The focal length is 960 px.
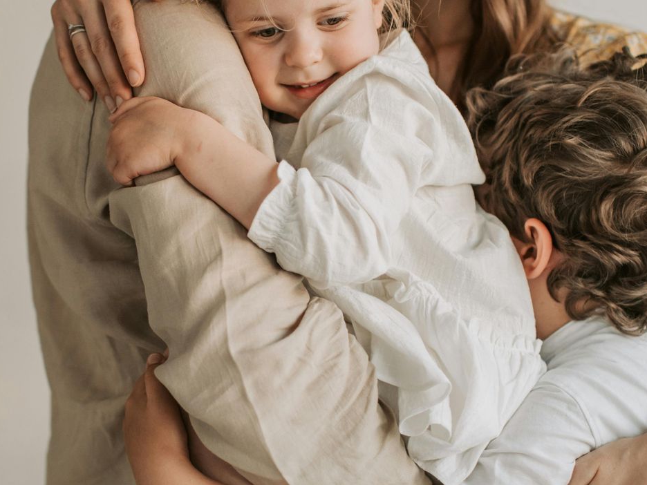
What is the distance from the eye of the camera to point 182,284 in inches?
36.5

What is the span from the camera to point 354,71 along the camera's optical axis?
111cm

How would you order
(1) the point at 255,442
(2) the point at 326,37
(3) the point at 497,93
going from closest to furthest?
(1) the point at 255,442
(2) the point at 326,37
(3) the point at 497,93

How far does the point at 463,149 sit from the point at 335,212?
0.82 feet

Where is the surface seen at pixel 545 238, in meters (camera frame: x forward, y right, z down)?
(1.20, 0.27, -0.01)

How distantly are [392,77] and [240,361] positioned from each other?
1.30ft

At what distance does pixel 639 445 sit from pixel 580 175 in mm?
326

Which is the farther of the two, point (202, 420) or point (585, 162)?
point (585, 162)

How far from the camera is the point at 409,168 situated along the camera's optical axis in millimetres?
1070

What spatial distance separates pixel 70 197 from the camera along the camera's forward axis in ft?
3.72

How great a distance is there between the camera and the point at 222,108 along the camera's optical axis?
1.00 metres

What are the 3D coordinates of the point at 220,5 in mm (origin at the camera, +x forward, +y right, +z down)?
(1142, -124, -284)

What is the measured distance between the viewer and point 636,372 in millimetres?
1197

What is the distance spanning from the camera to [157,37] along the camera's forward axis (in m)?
1.04

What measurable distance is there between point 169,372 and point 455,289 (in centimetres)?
35

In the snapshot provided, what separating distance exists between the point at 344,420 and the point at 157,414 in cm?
23

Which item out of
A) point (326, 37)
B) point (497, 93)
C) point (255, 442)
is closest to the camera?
point (255, 442)

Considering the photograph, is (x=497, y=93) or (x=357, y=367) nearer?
(x=357, y=367)

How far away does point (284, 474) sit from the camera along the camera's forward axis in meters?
0.95

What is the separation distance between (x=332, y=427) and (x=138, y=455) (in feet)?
0.78

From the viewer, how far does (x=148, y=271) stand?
3.12 feet

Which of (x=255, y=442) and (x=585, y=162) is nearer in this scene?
(x=255, y=442)

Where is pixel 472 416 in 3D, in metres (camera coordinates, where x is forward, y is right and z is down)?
(1.02, 0.16, 0.18)
